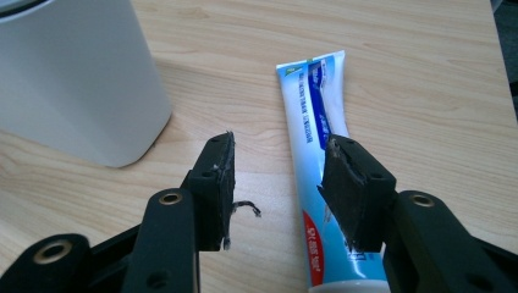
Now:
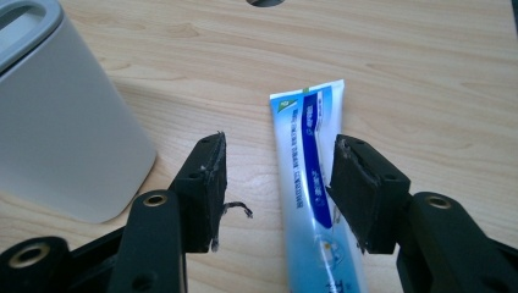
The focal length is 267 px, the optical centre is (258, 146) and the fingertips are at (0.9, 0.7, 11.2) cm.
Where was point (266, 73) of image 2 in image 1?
[272, 49]
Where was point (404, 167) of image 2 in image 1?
[399, 125]
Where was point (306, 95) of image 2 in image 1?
[310, 64]
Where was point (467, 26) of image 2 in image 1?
[451, 15]
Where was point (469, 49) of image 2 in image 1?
[454, 33]
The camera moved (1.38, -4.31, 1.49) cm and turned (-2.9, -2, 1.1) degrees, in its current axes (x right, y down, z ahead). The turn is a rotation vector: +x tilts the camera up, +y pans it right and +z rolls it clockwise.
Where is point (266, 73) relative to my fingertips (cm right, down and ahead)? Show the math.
In image 1: (272, 49)
Lens distortion: small
Corrected for the turn = (272, 49) rotated by (2.9, 2, -1.1) degrees = (280, 33)
Disparity in y = 33 - 73 = -40 px
Pixels from centre = 33 - 146 = -113 px
Depth = (focal length * move down - pixels from centre * move ahead) / disparity = (267 * (-4.31) - (-113) * 1.49) / (-40) = (-1150.77 - (-168.37)) / (-40) = -982.4 / (-40) = 24.6 cm
Right of the camera = (x - centre x) * depth / focal length = (266 - 258) * 24.6 / 267 = 0.7 cm
Down from the camera = (y - centre y) * depth / focal length = (73 - 146) * 24.6 / 267 = -6.7 cm
From the fingertips = (right, down, depth) - fingertips = (0.7, -6.7, 24.6) - (0.9, 0.7, 11.2) = (-0.2, -7.4, 13.4) cm
Is that point where the fingertips would close? no
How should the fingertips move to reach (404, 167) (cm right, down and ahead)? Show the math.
In image 1: (399, 125)
Lens distortion: small
Corrected for the turn = (399, 125) rotated by (2.9, 2, -1.1) degrees = (411, 108)
Disparity in y = 108 - 167 = -59 px
Pixels from centre = 108 - 146 = -38 px
Depth = (focal length * move down - pixels from centre * move ahead) / disparity = (267 * (-4.31) - (-38) * 1.49) / (-59) = (-1150.77 - (-56.62)) / (-59) = -1094.15 / (-59) = 18.5 cm
Right of the camera = (x - centre x) * depth / focal length = (404 - 258) * 18.5 / 267 = 10.1 cm
Down from the camera = (y - centre y) * depth / focal length = (167 - 146) * 18.5 / 267 = 1.5 cm
From the fingertips = (right, down, depth) - fingertips = (10.1, 1.5, 18.5) - (0.9, 0.7, 11.2) = (9.2, 0.8, 7.3) cm
Is that point where the fingertips would close? no
